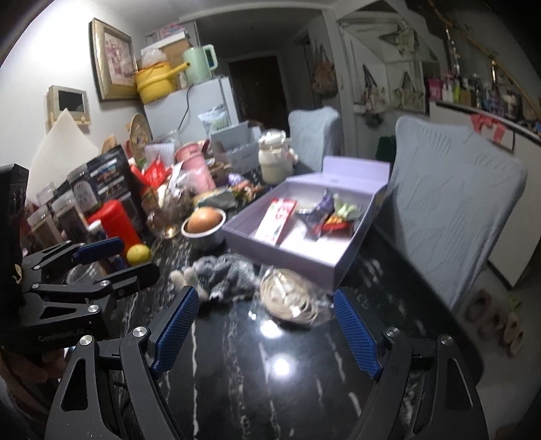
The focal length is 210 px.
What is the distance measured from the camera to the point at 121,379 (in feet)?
0.643

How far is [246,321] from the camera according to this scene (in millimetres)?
275

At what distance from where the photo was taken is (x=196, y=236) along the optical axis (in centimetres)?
38.1

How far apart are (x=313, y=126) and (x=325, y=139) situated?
0.226 m

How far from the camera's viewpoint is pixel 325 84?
1786mm

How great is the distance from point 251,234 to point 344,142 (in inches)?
76.74

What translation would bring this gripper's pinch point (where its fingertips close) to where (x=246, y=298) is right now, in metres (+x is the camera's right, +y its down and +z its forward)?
(-0.032, 0.067, 0.180)

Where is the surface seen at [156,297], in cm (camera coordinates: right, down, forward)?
(-20.6, 12.4, 33.6)

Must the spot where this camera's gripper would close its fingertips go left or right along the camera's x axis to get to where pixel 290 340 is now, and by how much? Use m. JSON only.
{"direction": "right", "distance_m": 0.029}

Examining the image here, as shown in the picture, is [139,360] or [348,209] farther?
[348,209]

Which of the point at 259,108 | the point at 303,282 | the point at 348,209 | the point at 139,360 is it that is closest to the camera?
the point at 139,360

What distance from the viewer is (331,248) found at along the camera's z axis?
356 mm

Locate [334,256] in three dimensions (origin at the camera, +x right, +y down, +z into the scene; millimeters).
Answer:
(115, 43, 340)

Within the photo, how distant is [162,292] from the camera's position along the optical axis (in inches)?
13.58

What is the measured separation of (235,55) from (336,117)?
3640 millimetres

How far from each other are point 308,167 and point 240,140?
0.305 metres

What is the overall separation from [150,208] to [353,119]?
198.5cm

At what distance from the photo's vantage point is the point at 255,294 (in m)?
0.310

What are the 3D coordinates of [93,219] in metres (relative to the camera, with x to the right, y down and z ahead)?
(-0.379, -0.025, 0.338)

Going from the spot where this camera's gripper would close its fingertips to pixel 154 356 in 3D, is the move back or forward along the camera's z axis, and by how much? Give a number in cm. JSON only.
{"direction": "back", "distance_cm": 6.6}

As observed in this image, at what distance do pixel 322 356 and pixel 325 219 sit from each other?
24.7 centimetres

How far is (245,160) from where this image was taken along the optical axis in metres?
0.762

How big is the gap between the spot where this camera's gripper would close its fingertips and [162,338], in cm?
7.4

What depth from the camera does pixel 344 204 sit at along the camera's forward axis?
0.389 meters

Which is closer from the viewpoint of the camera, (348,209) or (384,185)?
(348,209)

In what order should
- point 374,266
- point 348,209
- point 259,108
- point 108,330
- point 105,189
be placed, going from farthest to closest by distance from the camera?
1. point 259,108
2. point 105,189
3. point 348,209
4. point 374,266
5. point 108,330

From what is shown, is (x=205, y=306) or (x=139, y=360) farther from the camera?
(x=205, y=306)
